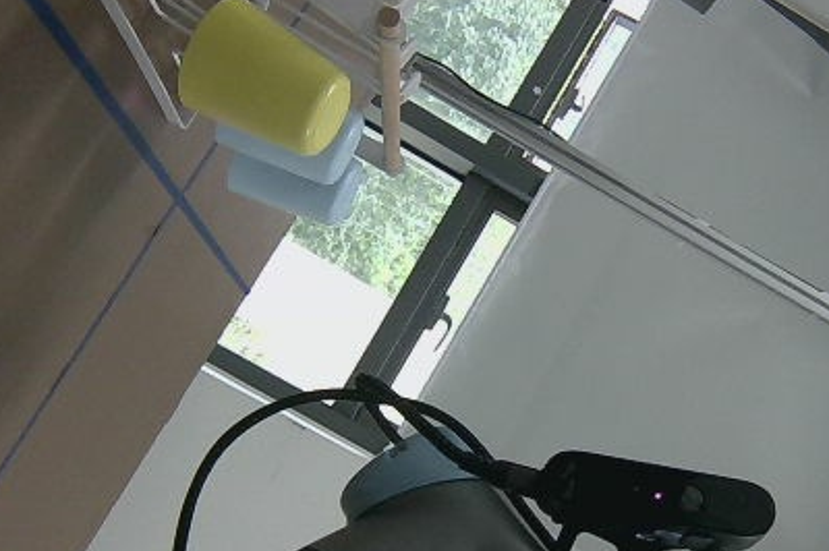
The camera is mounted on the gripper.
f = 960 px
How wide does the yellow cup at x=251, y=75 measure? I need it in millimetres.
63 mm
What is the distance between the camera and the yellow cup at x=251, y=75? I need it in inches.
22 in
